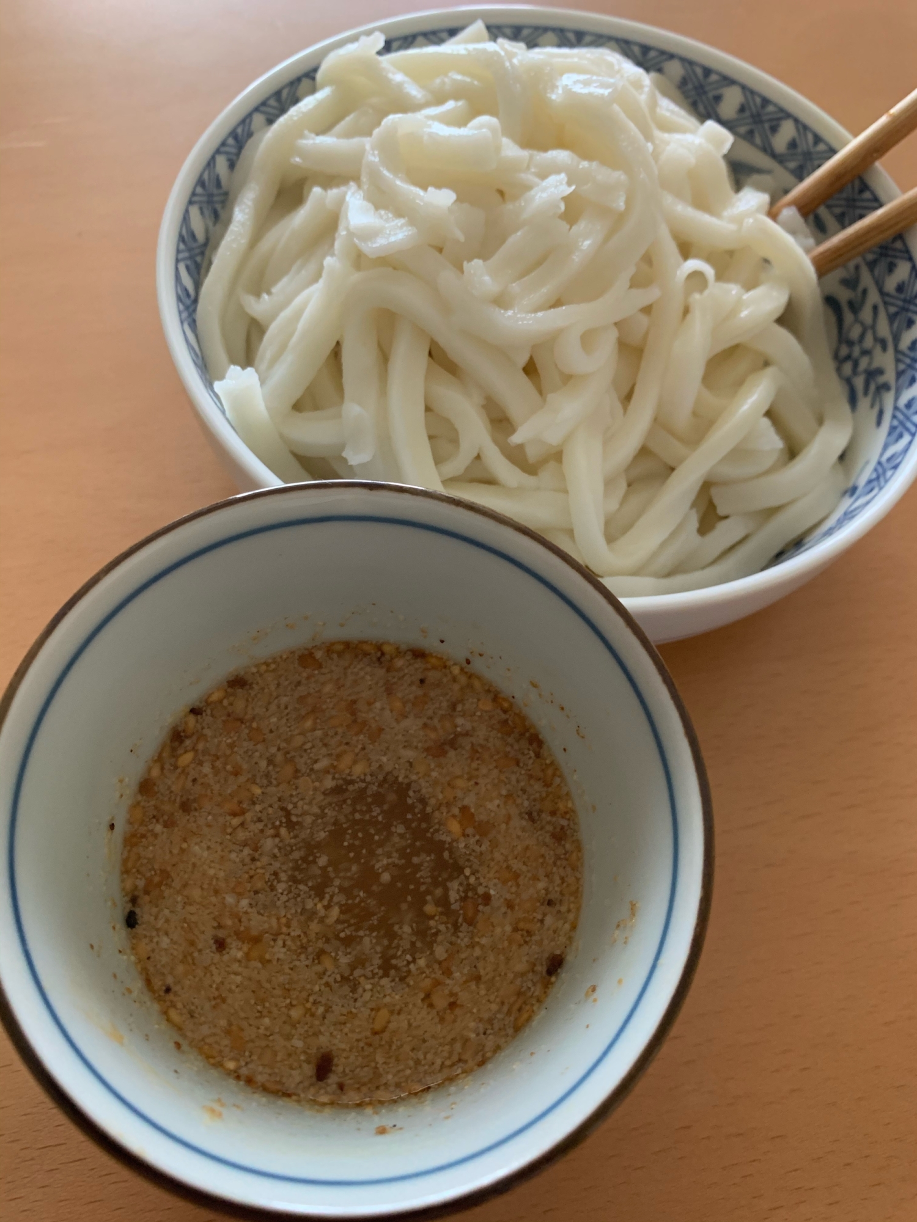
**Question:** Find the depth of the sesame miso dipping sauce. Roughly is fine.
**Answer:** 20cm, roughly.

**Question:** Find the depth of the udon noodle at pixel (529, 310). Roughly is fine.
**Answer:** 21cm, roughly.

**Question:** Quick check: width of the sesame miso dipping sauce? Roughly is fine.
**Answer:** Close to 9cm.

**Question:** Before I go further, how long is the udon noodle at pixel (529, 310)? Roughly is fine.
**Answer:** Around 14cm long.

